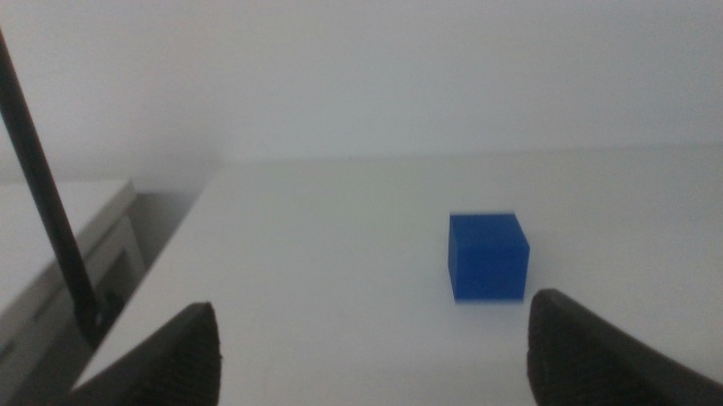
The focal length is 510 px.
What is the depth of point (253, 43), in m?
0.589
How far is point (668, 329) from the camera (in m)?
0.353
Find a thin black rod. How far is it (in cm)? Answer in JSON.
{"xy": [51, 214], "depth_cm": 42.6}
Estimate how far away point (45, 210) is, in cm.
42.3
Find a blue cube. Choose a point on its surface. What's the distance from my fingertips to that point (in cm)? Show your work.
Where the fingertips would meet: pixel (378, 336), depth ~ 11.9 cm
Blue cube: pixel (487, 258), depth ~ 36.9 cm
Ahead = object depth - fingertip depth = 36.9 - 11.9 = 25.0 cm
Right of the fingertips ~ 8.7 cm
Down from the fingertips ~ 0.9 cm
Straight-line distance = sqrt(ahead**2 + right**2 + down**2) = sqrt(25.0**2 + 8.7**2 + 0.9**2) = 26.5 cm
